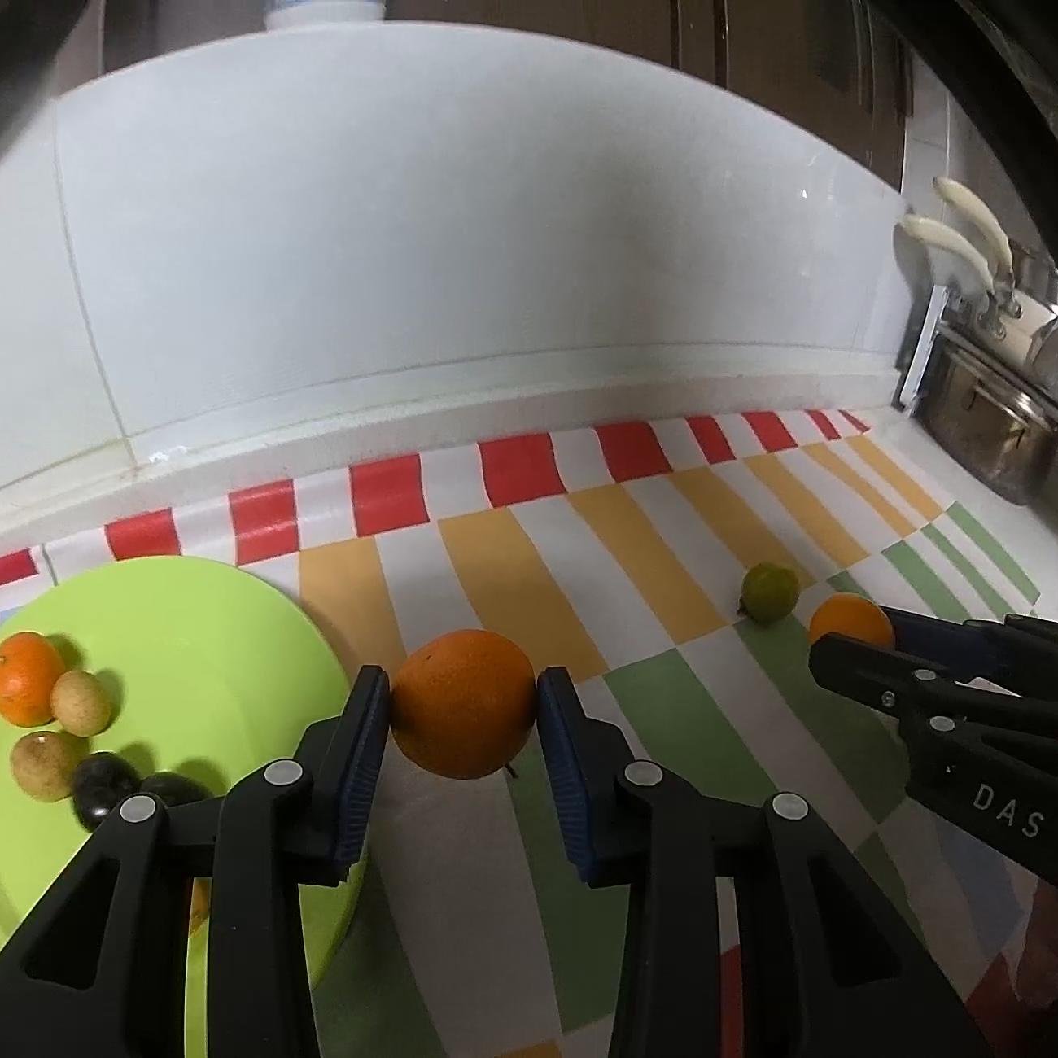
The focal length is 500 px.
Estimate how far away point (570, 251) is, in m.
0.23
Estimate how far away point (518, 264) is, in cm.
22.3
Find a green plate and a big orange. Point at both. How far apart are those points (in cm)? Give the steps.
Green plate: at (207, 619), depth ≈ 18.2 cm
Big orange: at (463, 705), depth ≈ 11.1 cm
Gap in the image plane ≈ 10.4 cm
Depth gap = 18.2 − 11.1 = 7.1 cm
Straight-line distance = √(gap in the image plane² + depth gap²) = √(10.4² + 7.1²) = 12.6 cm
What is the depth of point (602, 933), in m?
0.11
